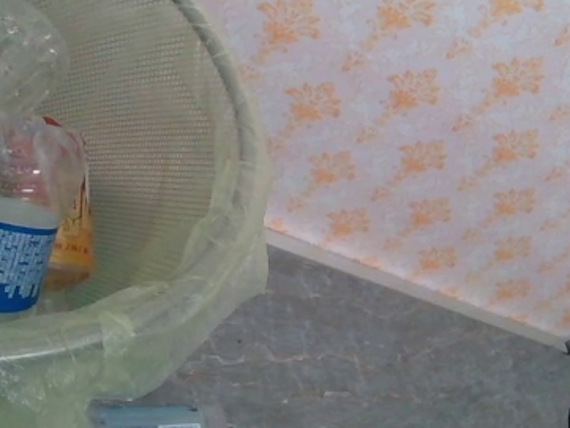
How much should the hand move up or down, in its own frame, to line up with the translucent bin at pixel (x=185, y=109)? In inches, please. 1.7 in down.
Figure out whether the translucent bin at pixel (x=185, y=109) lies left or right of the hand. Left!
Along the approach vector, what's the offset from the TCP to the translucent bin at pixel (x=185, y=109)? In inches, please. 9.8 in forward.
